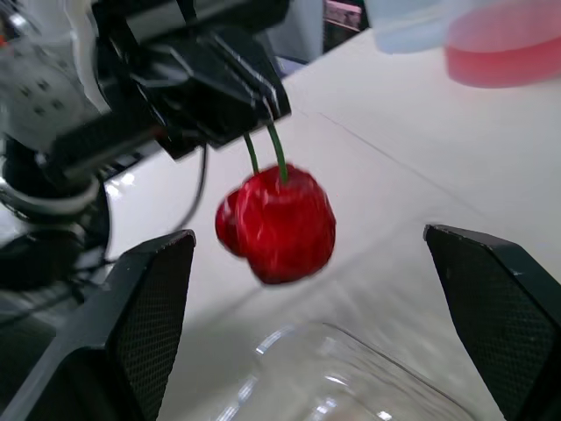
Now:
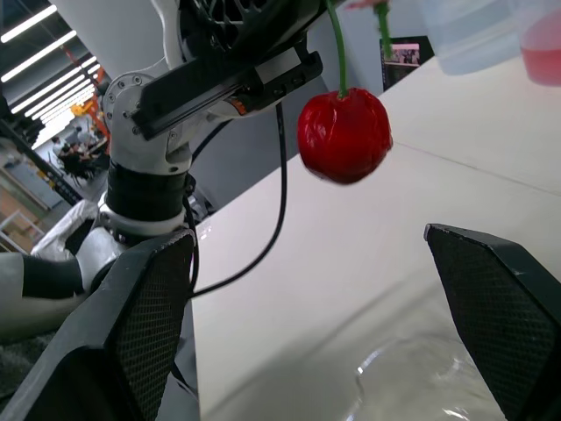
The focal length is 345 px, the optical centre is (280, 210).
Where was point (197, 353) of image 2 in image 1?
hidden
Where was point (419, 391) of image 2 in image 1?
[310, 369]
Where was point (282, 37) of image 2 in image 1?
moved
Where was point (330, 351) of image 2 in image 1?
[238, 328]
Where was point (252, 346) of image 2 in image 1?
hidden
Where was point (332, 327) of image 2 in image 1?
[242, 305]
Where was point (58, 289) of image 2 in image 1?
out of view
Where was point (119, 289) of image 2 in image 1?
on the gripper
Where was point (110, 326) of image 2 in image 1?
on the gripper
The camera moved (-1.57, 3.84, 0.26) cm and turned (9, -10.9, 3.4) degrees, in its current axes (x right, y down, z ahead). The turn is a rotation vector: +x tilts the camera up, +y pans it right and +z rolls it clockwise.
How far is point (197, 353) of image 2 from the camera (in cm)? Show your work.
Match in image 1: hidden, so can't triangulate
Depth by eye ≈ 41.0 cm
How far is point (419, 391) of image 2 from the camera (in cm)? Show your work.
Match in image 1: (310, 369)
Lens distortion: small
With the camera's turn undone = (310, 369) rotated by (-9, 10.9, -3.4) degrees = (397, 444)
Disparity in y = 444 − 391 = 53 px
Pixels from centre = 444 − 210 = 234 px
Depth = (focal length × move down − pixels from centre × move ahead) / disparity = (345 × 3.84 − 234 × 0.26) / 53 = (1324.8 − 60.84) / 53 = 1263.96 / 53 = 23.8 cm
